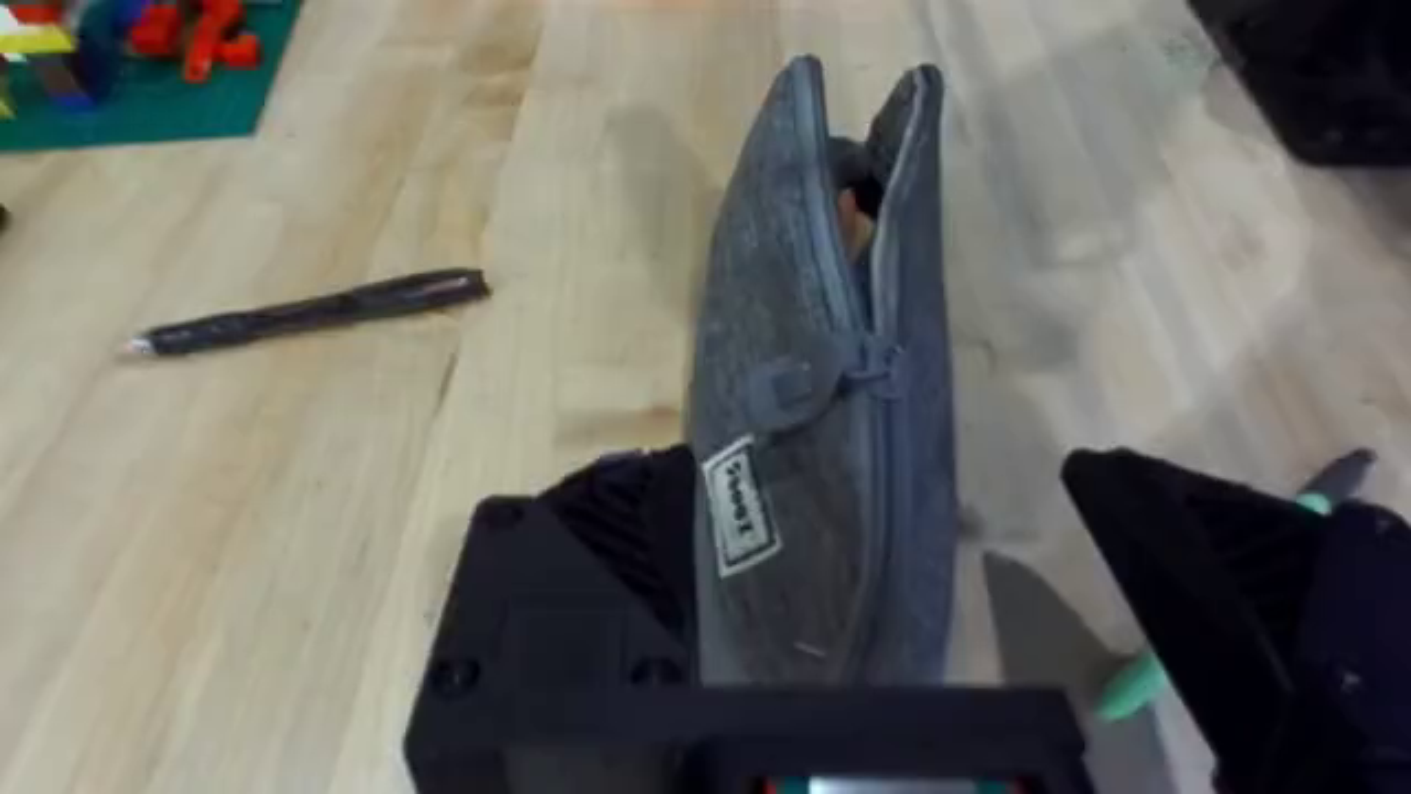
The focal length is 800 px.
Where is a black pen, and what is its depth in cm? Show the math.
Pixel: (311, 314)
Endpoints: (130, 344), (483, 282)
Size in pixels = √((483 - 130)² + (344 - 282)²) = 358 px
Real size ≈ 13.5 cm
Distance from the camera = focal length × real size / size in pixels = 800 × 13.5 / 358 = 30.2 cm
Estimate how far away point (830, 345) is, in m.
0.192
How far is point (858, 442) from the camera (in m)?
0.180
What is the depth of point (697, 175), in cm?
38.1
